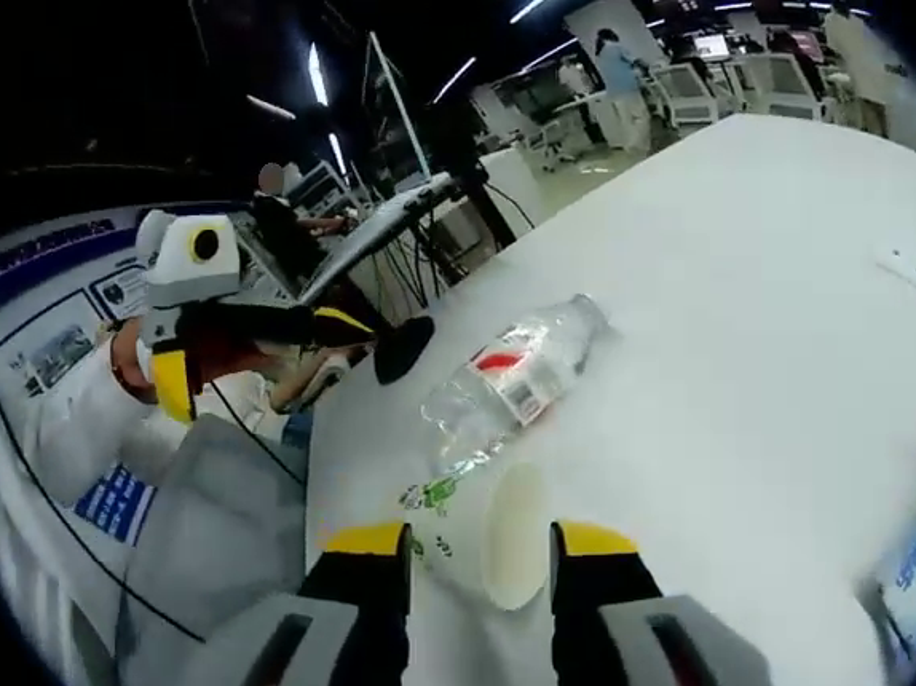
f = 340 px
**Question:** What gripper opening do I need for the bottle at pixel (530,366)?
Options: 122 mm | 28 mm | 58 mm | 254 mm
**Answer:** 58 mm

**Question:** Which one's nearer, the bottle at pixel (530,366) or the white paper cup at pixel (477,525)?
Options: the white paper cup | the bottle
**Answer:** the white paper cup

